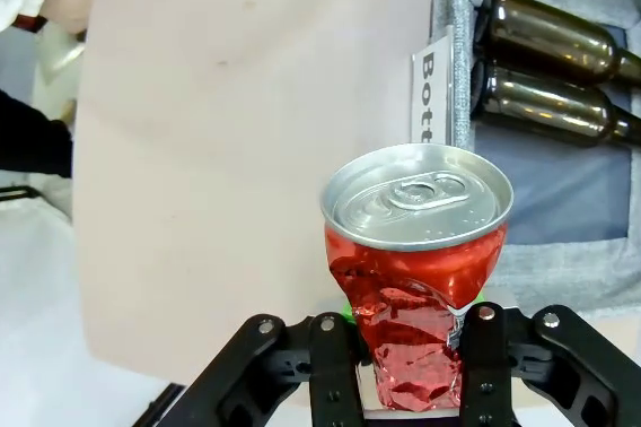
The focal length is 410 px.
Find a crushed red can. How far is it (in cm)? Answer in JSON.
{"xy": [415, 212], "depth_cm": 11.5}
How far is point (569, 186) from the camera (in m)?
0.328
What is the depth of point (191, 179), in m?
0.352
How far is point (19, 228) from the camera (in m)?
1.132
